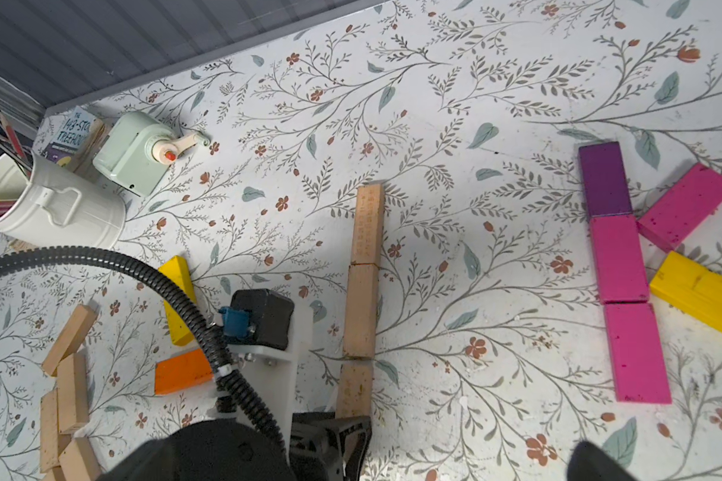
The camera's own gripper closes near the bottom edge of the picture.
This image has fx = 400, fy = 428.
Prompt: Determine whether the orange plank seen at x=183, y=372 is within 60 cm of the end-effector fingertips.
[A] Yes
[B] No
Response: A

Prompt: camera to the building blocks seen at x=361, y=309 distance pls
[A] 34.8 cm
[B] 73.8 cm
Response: A

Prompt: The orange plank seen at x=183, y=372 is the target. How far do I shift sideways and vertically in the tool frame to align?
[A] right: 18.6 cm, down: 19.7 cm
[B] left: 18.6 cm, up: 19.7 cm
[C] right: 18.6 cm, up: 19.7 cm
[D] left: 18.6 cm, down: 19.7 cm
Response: D

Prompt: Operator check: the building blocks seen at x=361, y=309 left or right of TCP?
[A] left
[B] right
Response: A

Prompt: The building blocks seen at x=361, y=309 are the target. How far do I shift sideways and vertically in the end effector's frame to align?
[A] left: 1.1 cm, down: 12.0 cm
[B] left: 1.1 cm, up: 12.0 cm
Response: A

